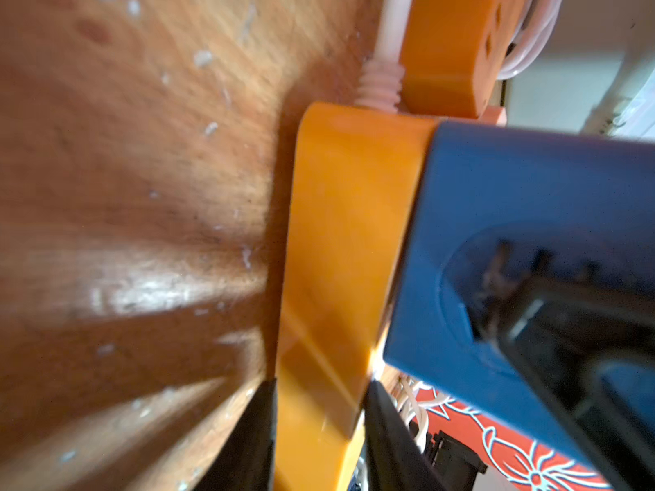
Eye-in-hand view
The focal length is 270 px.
how far is the table at (89, 213) from the orange power strip at (343, 233) in real life
Answer in inches.

2.1 inches

how far is the spot at pixel (554, 68) from the spot at pixel (298, 370) in real life
Answer in inches.

13.7 inches

how far is the spot at pixel (230, 227) from the spot at pixel (428, 312) in real life
Answer in inches.

2.1 inches

how far is the spot at pixel (238, 391) from the spot at pixel (405, 229) in real life
Answer in inches.

3.0 inches

How far back from the lens is the table at (89, 213)? Answer in inches.

1.7 inches

